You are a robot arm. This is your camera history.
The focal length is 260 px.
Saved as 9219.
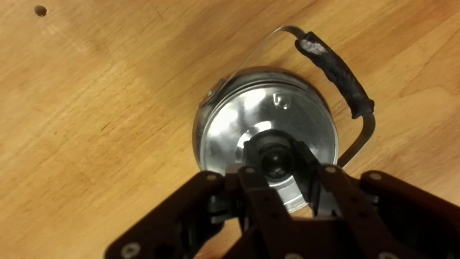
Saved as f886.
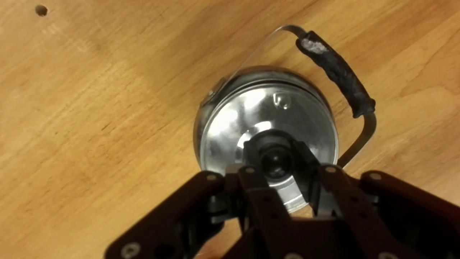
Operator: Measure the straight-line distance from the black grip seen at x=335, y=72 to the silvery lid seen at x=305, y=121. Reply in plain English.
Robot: That's roughly 1.8 in.
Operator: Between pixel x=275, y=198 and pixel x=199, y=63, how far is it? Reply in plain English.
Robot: 6.9 in or so.
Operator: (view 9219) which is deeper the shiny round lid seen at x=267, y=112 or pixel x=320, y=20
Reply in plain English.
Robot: Pixel x=320, y=20 lies farther out.
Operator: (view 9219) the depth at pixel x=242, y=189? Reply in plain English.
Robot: Close to 4.5 in.
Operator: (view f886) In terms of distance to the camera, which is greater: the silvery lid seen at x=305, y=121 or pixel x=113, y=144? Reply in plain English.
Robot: Pixel x=113, y=144, by depth.
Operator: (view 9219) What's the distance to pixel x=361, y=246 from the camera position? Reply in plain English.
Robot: Depth: 2.9 in.
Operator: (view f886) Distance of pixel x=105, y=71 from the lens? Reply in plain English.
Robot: Roughly 9.5 in from the viewpoint.
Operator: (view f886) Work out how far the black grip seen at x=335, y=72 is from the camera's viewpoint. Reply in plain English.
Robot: 7.5 in from the camera.
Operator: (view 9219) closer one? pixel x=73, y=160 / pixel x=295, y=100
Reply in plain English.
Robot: Going with pixel x=295, y=100.
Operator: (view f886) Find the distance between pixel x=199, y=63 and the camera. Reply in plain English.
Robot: The depth is 9.6 in.
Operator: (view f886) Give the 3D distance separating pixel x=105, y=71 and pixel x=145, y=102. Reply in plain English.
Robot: Just about 1.7 in.
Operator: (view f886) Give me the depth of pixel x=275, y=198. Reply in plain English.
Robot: Close to 3.9 in.
